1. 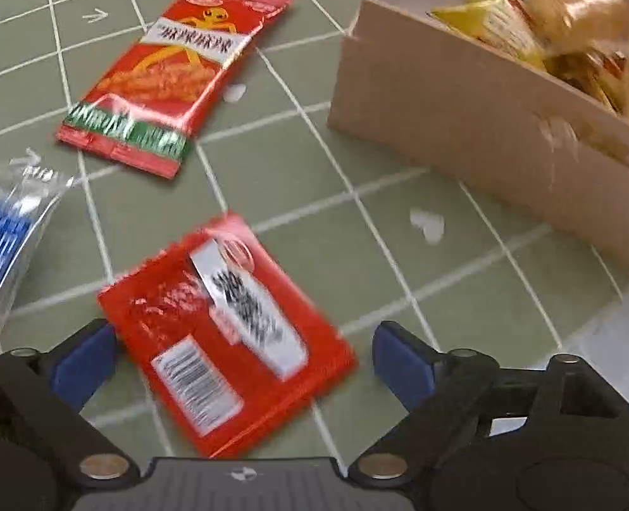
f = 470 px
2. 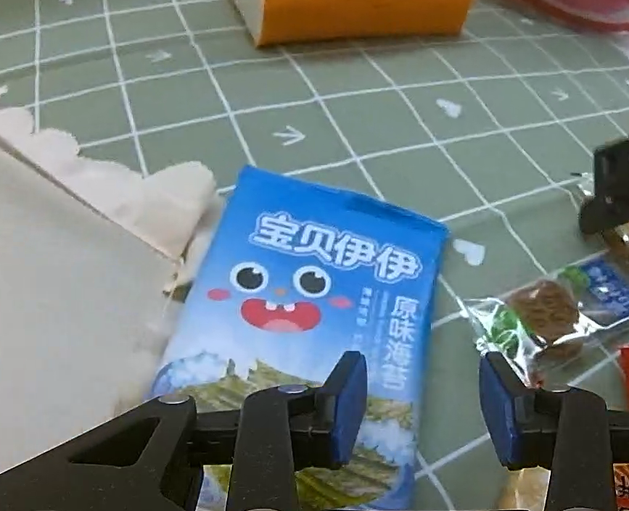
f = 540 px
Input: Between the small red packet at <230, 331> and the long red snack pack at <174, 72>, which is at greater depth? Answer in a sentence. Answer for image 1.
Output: The long red snack pack is further.
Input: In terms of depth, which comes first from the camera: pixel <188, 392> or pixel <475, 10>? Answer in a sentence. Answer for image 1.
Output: Pixel <188, 392> is closer.
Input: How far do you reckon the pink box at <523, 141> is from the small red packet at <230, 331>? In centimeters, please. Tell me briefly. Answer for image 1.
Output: 13.0 cm or so.
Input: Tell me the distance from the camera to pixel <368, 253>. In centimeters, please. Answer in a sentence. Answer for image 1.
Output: I'd say 18.2 cm.
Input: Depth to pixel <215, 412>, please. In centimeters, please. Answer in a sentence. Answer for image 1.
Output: The depth is 14.2 cm.
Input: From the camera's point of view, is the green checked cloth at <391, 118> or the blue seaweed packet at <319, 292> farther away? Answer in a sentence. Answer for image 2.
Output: I think the green checked cloth.
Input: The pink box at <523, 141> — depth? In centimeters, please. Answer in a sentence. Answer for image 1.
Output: It's about 17.0 cm away.
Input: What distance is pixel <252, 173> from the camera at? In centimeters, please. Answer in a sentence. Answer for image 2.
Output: I'd estimate 23.1 cm.
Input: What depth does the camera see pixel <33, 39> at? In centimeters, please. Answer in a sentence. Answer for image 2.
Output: I'd say 30.3 cm.
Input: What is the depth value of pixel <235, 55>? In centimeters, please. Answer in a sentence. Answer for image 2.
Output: It's about 31.0 cm away.
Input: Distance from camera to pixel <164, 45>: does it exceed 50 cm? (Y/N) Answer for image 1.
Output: N
